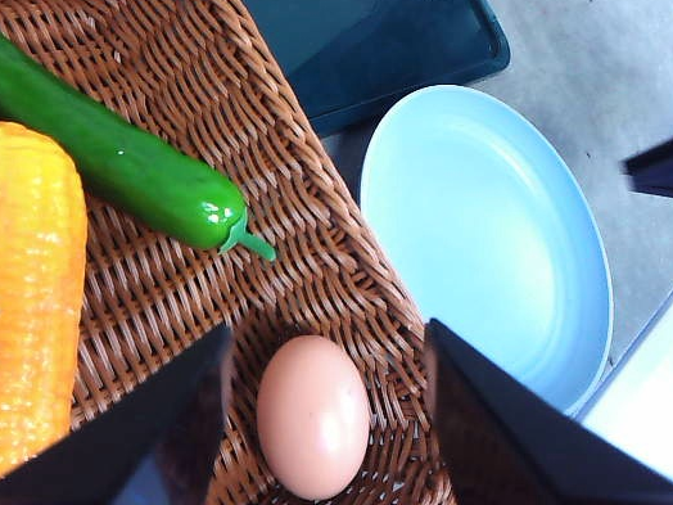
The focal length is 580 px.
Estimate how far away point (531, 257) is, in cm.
39.3
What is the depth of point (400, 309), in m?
0.238
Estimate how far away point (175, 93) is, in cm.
25.9
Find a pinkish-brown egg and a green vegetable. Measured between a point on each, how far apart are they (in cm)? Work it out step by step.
Pinkish-brown egg: pixel (312, 401), depth ≈ 22.1 cm
Green vegetable: pixel (172, 190), depth ≈ 22.3 cm
Gap across the image ≈ 9.6 cm
Depth gap = 22.3 - 22.1 = 0.2 cm
Total distance = √(gap across the image² + depth gap²) = √(9.6² + 0.2²) = 9.6 cm
